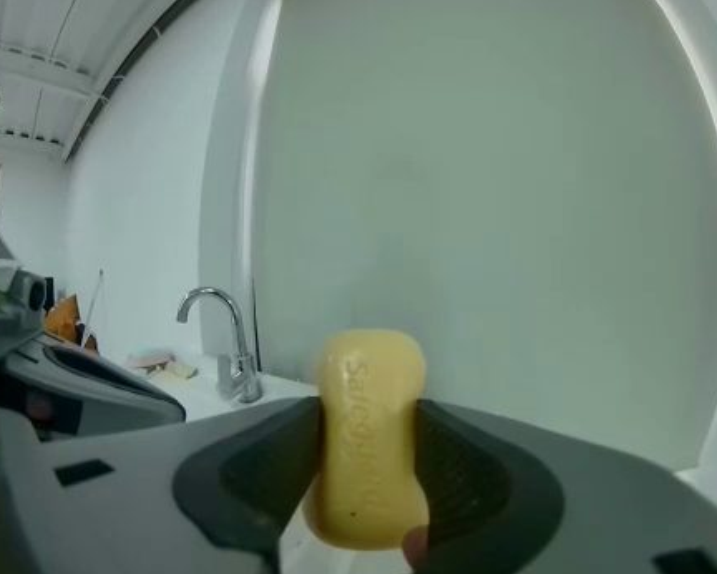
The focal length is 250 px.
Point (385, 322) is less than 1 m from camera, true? Yep
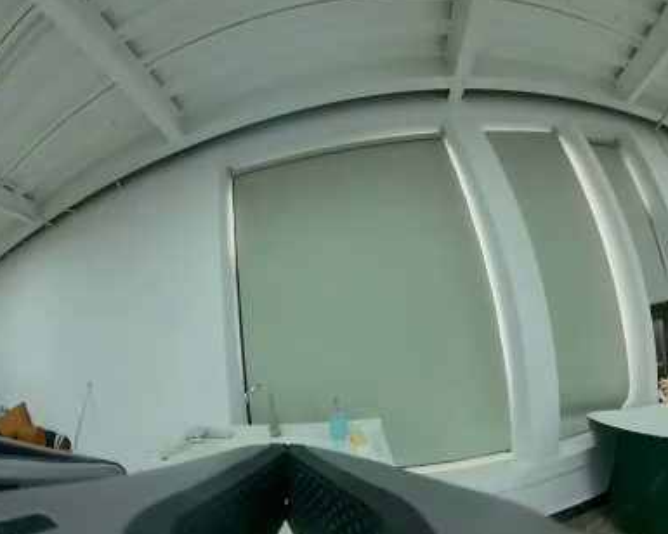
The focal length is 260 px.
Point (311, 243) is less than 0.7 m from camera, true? Nope
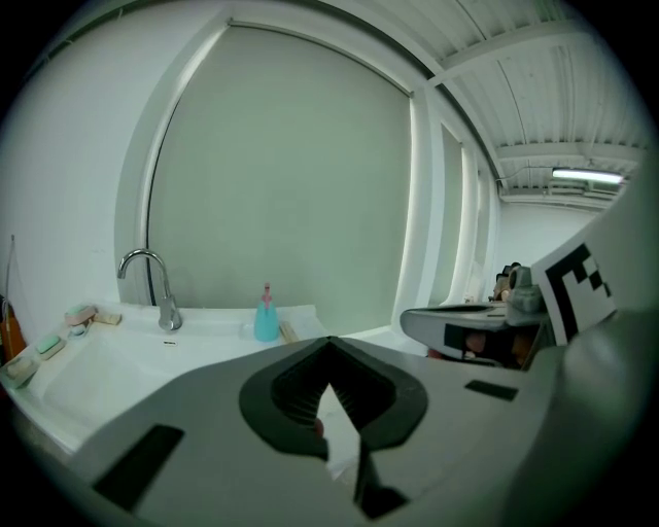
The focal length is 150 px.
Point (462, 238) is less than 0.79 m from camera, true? Nope
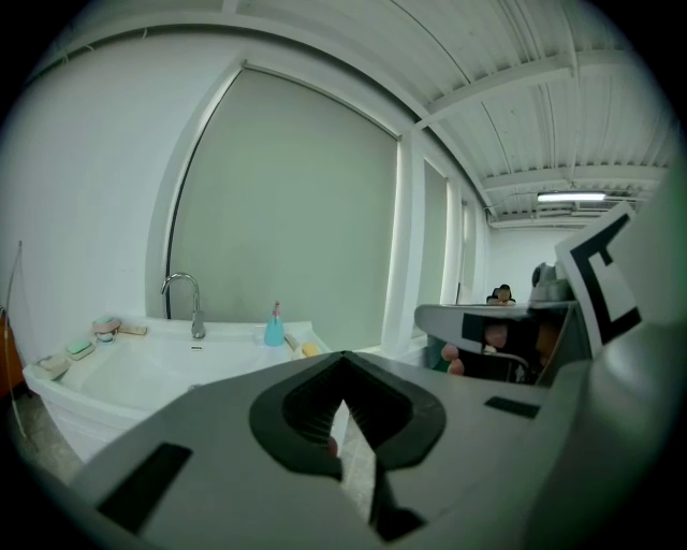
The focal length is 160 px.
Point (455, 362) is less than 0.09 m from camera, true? Nope
